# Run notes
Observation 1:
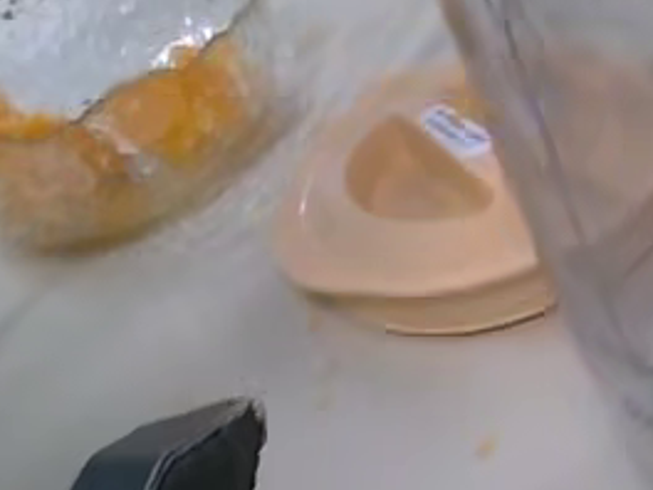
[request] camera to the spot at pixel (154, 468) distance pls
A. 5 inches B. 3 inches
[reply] B.
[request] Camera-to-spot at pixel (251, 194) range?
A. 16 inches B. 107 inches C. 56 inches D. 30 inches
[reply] A.
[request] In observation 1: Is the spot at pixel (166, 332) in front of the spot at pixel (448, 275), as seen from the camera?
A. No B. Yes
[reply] A.
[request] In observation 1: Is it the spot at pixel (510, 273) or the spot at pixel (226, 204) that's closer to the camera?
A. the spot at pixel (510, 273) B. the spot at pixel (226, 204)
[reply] A.
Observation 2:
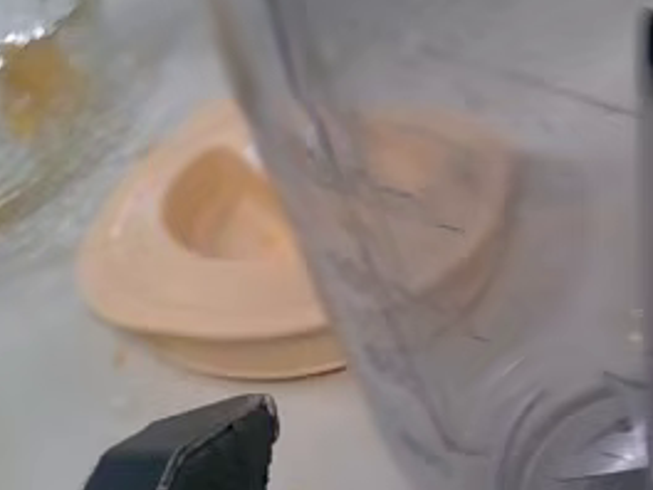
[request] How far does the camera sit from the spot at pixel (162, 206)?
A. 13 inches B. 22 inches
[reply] A.
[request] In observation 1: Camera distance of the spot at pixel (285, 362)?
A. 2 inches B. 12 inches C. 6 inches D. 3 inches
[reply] B.
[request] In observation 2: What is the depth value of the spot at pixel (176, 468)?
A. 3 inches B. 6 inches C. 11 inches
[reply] A.
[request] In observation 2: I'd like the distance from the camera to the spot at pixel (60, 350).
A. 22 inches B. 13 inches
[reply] B.
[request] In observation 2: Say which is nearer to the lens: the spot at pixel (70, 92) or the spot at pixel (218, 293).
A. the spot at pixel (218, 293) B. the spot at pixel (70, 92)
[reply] A.
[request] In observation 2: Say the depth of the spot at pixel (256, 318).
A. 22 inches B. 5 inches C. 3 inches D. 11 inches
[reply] D.
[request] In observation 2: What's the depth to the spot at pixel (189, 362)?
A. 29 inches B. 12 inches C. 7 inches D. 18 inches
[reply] B.
